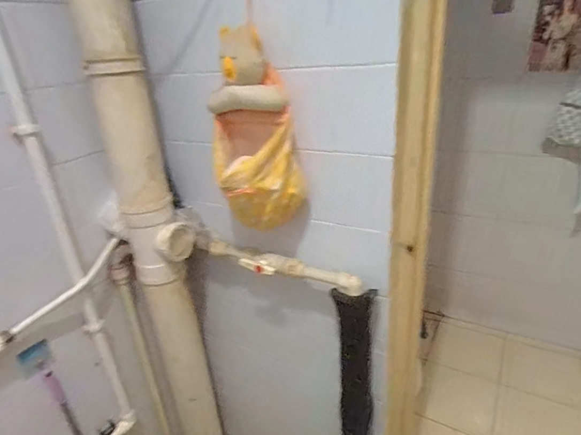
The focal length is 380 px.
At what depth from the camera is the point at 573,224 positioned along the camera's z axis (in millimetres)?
1620

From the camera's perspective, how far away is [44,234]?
0.83m

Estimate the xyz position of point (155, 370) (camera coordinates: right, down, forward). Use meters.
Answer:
(-0.401, 0.455, 1.146)

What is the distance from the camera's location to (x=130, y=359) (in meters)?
1.07

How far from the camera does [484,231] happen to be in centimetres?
179.8

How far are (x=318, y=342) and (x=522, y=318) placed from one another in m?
1.26

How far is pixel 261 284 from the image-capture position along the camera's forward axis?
1018mm

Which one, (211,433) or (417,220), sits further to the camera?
(211,433)

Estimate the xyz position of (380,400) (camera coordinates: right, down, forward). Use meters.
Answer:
(0.218, 0.446, 0.935)

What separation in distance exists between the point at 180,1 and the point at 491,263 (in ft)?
5.53

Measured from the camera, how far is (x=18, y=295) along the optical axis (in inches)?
32.35

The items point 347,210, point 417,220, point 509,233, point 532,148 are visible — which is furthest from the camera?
point 509,233

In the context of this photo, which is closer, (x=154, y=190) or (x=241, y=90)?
(x=241, y=90)

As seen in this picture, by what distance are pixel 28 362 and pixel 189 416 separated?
0.56 metres

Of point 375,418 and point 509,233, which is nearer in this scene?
point 375,418

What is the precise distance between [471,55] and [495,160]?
0.46m

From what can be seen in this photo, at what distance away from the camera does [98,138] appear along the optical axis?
2.762 feet

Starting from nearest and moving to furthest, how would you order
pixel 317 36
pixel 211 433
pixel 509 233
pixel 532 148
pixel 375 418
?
1. pixel 317 36
2. pixel 375 418
3. pixel 211 433
4. pixel 532 148
5. pixel 509 233

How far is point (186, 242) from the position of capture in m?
0.95

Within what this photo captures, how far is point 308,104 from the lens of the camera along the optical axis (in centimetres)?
72.0

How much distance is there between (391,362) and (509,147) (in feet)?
3.86

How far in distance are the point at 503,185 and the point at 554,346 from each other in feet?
2.60

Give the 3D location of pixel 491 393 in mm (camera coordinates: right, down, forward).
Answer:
(849, 743, 1626)
